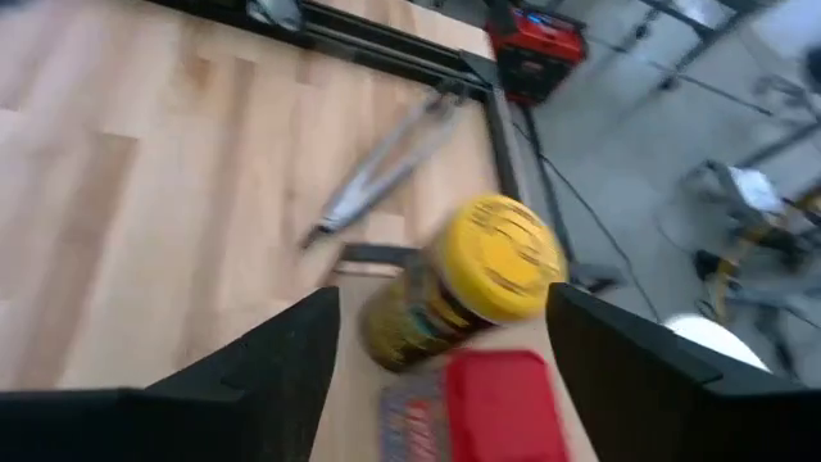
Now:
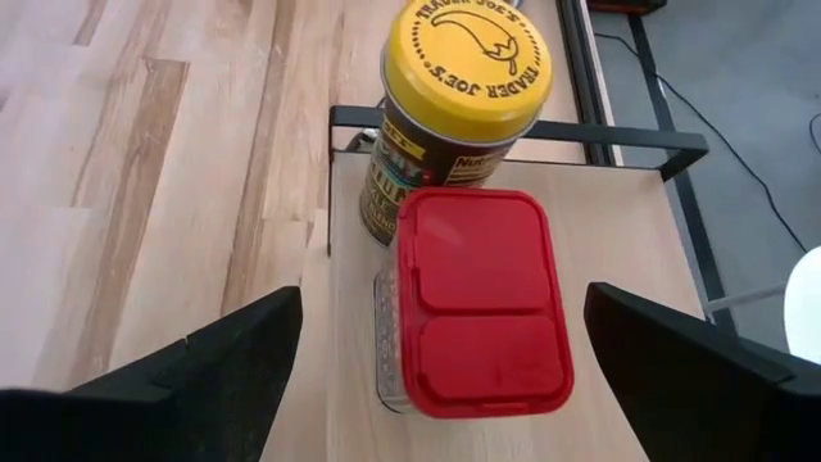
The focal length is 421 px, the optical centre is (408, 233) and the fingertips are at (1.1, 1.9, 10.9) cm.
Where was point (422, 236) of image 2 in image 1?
[468, 401]
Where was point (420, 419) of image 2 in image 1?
out of view
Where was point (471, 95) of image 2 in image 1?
[515, 293]
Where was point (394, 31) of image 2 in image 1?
[452, 233]
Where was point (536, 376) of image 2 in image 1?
out of view
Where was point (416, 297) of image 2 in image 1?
[468, 454]
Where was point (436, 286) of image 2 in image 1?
[483, 444]
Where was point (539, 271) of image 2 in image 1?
[550, 420]
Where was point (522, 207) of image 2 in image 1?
[533, 364]
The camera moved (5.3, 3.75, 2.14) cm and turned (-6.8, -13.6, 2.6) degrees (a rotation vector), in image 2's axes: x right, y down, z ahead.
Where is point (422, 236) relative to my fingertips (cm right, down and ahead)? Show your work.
In image 1: (468, 401)
Lens distortion: small
Without the rotation = (468, 401) rotated by (6.8, 13.6, -2.6) degrees = (578, 349)
Parallax in x = 578 − 422 = 156 px
Pixels from centre = 578 − 408 = 170 px
Depth = (focal length × move right − pixels from centre × move ahead) / parallax = (421 × 5.3 − 170 × 2.14) / 156 = (2231.3 − 363.8) / 156 = 1867.5 / 156 = 12.0 cm
Right of the camera = (x − centre x) × depth / focal length = (422 − 408) × 12.0 / 421 = 0.4 cm
Down from the camera = (y − centre y) × depth / focal length = (236 − 233) × 12.0 / 421 = 0.1 cm
From the fingertips = (right, down, depth) − fingertips = (0.4, 0.1, 12.0) − (1.1, 1.9, 10.9) = (-0.7, -1.8, 1.1) cm
Is that point where the fingertips would close? no
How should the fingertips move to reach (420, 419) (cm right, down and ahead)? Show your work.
In image 1: out of view, so can't triangulate
Estimated depth ≈ 17.7 cm
Right of the camera = (x − centre x) × depth / focal length = (420 − 408) × 17.7 / 421 = 0.5 cm
Down from the camera = (y − centre y) × depth / focal length = (419 − 233) × 17.7 / 421 = 7.8 cm
From the fingertips = (right, down, depth) − fingertips = (0.5, 7.8, 17.7) − (1.1, 1.9, 10.9) = (-0.6, 5.9, 6.8) cm
Is that point where the fingertips would close? no
